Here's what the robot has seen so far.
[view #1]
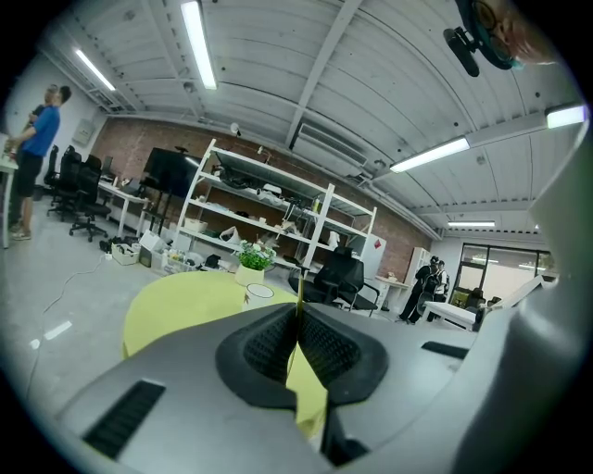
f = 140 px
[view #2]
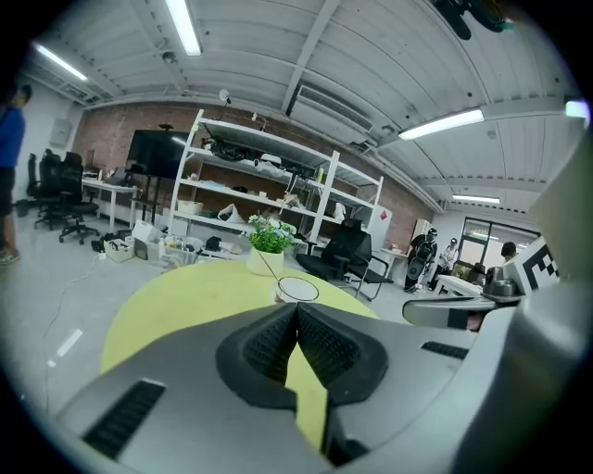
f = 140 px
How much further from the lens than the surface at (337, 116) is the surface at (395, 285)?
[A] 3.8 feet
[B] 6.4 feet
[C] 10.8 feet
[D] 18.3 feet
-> A
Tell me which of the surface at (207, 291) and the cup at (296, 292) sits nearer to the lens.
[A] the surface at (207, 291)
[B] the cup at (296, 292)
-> B
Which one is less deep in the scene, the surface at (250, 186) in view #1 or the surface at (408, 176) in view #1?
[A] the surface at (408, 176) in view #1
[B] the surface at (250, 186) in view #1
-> B
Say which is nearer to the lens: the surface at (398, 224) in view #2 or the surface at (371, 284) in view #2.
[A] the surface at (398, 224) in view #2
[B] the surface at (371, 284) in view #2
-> B
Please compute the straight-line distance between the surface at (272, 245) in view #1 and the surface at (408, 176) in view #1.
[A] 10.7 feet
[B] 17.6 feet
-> A
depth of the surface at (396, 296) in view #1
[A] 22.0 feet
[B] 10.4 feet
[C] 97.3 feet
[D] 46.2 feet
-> B
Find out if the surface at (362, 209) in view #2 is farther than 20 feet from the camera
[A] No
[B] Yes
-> A
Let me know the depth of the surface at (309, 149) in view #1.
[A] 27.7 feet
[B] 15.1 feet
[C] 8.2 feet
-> C
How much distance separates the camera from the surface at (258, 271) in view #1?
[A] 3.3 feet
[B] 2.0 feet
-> B
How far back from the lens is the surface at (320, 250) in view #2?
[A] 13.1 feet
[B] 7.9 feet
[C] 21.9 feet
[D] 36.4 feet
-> B
